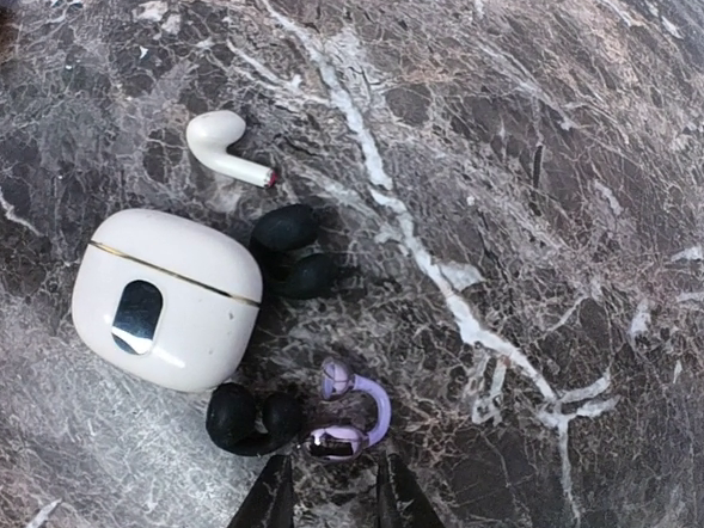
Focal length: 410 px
Next: point (583, 19) or point (668, 435), which is closer to the camera?
Answer:
Point (668, 435).
Camera distance of point (51, 442)? Measure in millimeters. Roughly is fine.
Answer:
105 millimetres.
Range to point (585, 255)? Measure in millimeters. Roughly is fine.
Answer:
126 millimetres.
